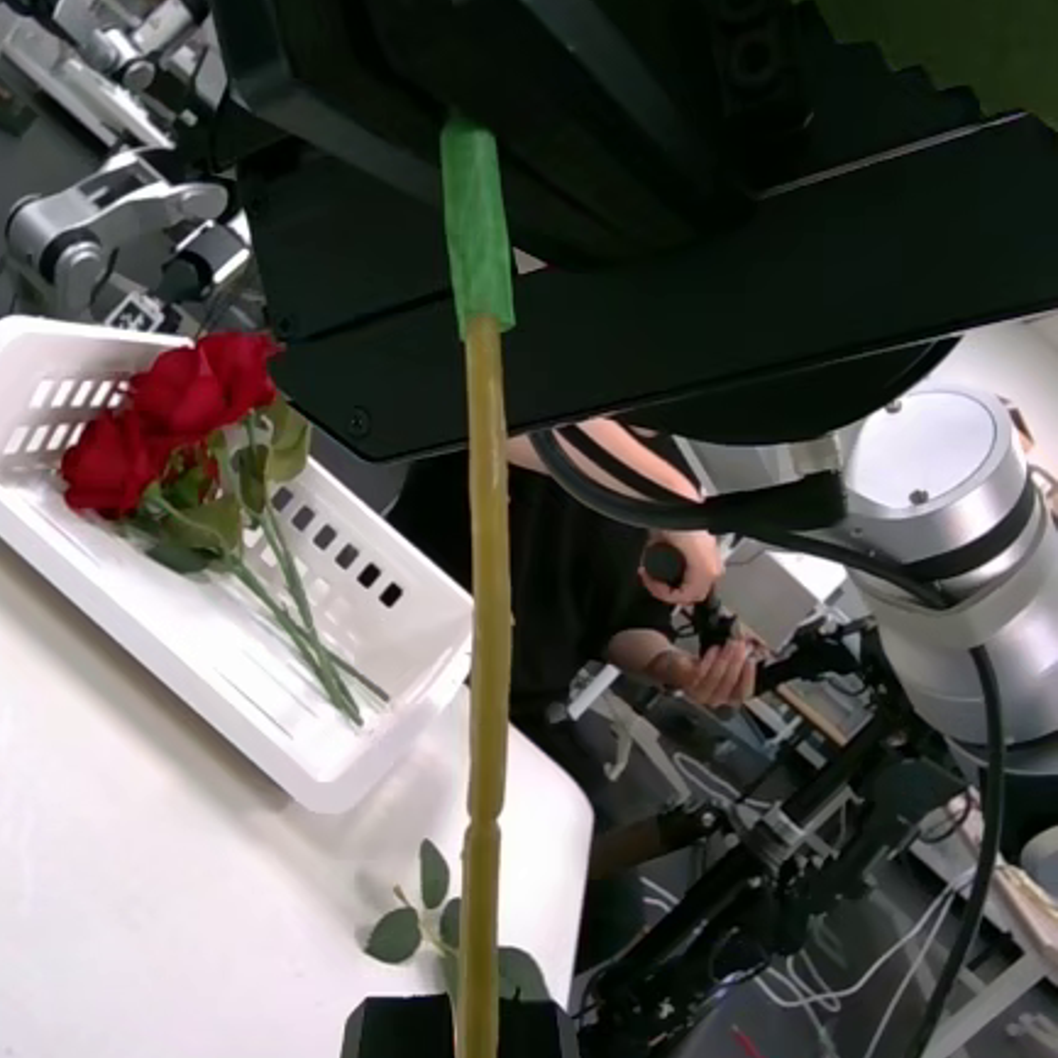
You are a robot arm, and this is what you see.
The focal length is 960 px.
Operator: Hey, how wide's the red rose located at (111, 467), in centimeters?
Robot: To grasp the red rose located at (111, 467), the gripper must open about 7.7 centimeters.
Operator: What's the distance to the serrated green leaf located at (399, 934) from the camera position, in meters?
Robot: From where the picture was taken, the serrated green leaf located at (399, 934) is about 0.552 meters away.
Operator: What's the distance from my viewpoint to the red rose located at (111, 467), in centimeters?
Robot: Looking through the camera, the red rose located at (111, 467) is about 67.3 centimeters away.
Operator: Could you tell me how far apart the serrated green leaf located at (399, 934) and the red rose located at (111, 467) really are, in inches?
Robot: The distance from the serrated green leaf located at (399, 934) to the red rose located at (111, 467) is 14.6 inches.
